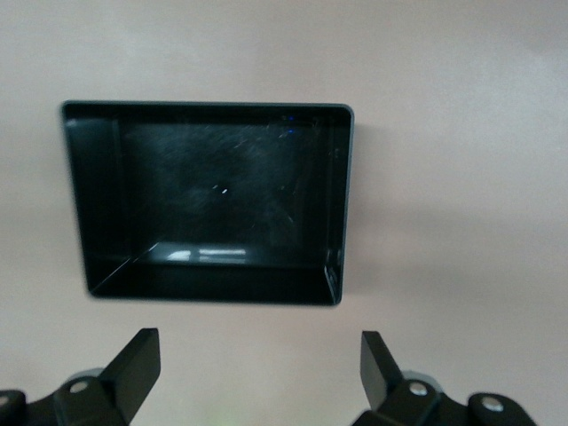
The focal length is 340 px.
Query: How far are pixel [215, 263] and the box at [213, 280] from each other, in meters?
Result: 0.048 m.
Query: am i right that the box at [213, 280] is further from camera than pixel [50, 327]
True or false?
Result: False.
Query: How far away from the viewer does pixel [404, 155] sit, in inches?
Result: 18.4 in.
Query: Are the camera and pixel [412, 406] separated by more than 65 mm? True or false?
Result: True.
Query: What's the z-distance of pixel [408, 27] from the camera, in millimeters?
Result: 426 mm.
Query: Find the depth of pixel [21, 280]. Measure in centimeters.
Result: 53.2 cm.
